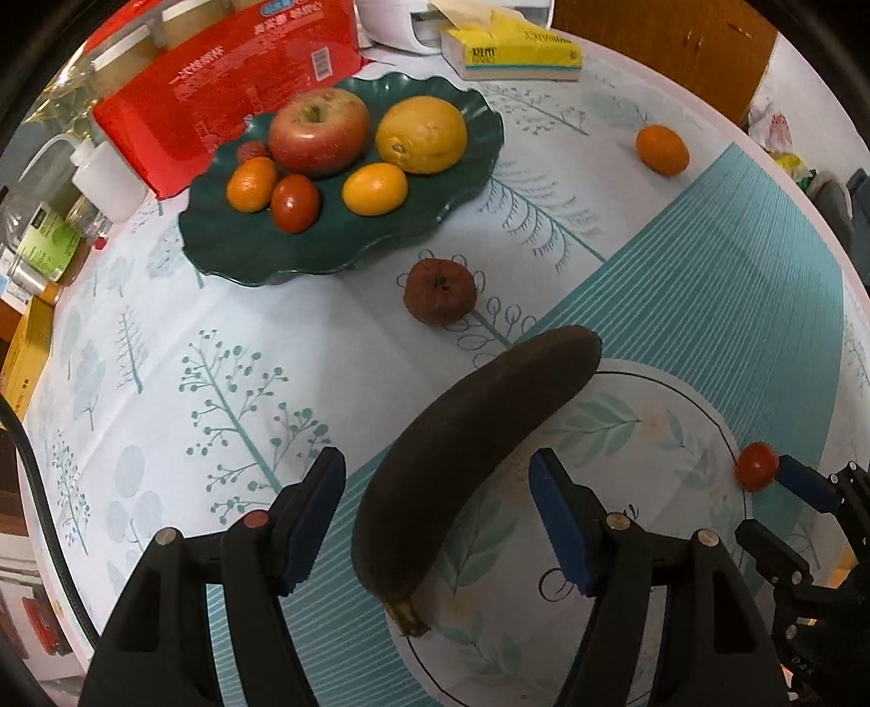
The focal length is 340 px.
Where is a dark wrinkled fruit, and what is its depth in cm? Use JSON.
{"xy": [441, 291], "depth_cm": 13.7}
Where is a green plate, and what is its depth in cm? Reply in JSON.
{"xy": [229, 245], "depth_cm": 17.3}
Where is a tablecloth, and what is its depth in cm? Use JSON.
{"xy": [163, 381], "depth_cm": 16.3}
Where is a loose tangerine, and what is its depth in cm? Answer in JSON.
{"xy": [662, 150], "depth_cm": 16.6}
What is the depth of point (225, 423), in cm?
15.2
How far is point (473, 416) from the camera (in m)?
0.12
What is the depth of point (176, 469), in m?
0.14
